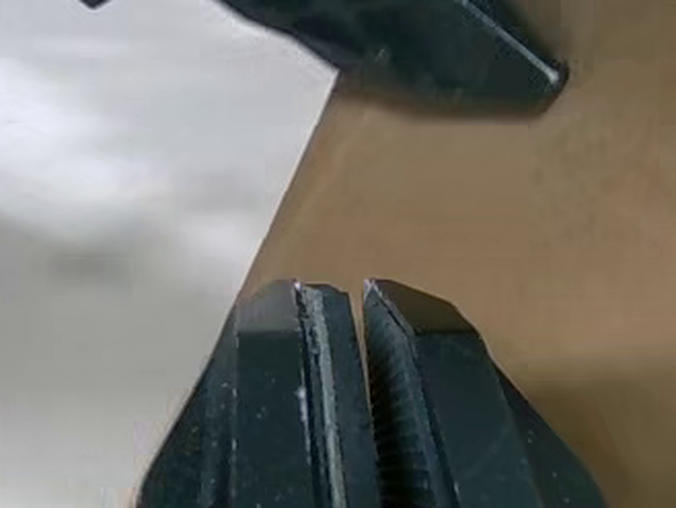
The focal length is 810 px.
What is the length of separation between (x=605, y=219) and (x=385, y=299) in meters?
0.032

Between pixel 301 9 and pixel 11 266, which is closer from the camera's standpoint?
pixel 301 9

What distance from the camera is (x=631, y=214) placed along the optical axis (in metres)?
0.099

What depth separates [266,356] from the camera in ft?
0.238

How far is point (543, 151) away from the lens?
10.6 cm

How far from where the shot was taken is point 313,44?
116 millimetres

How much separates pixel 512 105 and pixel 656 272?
0.028 metres

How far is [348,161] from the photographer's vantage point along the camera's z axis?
4.89 inches

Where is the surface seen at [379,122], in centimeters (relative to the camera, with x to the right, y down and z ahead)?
(0.6, -1.9, 12.0)

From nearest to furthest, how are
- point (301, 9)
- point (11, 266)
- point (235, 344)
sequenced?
point (235, 344)
point (301, 9)
point (11, 266)

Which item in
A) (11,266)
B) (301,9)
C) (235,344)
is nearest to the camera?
(235,344)

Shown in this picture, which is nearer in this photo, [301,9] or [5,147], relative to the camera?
[301,9]

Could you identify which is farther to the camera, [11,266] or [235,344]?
[11,266]

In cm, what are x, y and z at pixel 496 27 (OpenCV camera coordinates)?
(2.0, -2.8, 10.2)

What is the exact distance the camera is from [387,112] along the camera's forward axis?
0.391 feet

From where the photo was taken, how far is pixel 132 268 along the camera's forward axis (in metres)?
0.188

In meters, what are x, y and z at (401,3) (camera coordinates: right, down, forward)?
(0.008, -0.032, 0.104)

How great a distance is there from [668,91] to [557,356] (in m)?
0.033

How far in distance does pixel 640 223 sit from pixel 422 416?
4.3 centimetres

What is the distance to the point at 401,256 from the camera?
11.9 centimetres

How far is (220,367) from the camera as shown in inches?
2.96
